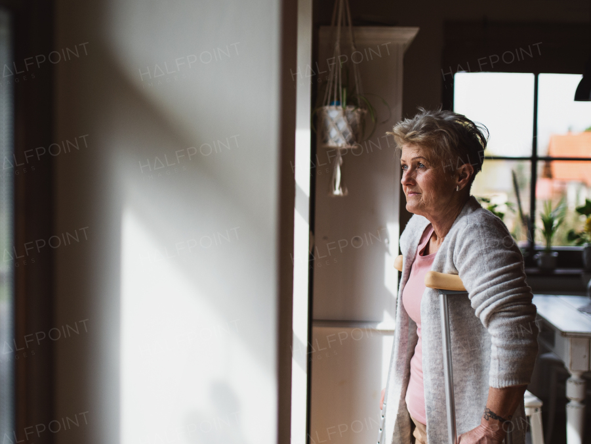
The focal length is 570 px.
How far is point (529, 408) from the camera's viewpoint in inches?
94.6

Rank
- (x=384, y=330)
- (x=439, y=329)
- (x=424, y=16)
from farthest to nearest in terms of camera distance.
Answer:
(x=424, y=16) → (x=384, y=330) → (x=439, y=329)

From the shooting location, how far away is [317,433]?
8.28 ft

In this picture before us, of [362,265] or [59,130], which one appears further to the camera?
[362,265]

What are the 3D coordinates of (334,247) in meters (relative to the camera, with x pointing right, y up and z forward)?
(0.17, -0.12, 2.57)

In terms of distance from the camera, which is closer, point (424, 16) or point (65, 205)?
point (65, 205)

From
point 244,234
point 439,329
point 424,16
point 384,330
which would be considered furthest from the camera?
point 424,16

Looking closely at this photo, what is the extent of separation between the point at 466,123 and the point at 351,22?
3.46ft

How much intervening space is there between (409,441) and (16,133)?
1395mm

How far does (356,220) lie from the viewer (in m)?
2.56

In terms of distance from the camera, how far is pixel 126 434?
3.02 ft

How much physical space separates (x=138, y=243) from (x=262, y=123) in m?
0.27

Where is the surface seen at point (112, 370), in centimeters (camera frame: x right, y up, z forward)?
(-29, -24, 92)

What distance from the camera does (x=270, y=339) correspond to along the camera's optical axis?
91 centimetres

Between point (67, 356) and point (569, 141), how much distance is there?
4104 millimetres

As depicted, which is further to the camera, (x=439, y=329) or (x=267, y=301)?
(x=439, y=329)

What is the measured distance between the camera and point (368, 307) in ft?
8.44

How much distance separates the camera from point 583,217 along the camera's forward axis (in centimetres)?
421

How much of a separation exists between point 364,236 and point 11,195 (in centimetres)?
179

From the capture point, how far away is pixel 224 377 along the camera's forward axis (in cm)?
92

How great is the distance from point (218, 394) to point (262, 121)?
44 cm

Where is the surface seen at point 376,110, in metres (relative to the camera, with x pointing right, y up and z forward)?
(0.36, 0.49, 2.52)

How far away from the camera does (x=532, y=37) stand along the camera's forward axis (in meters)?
4.04
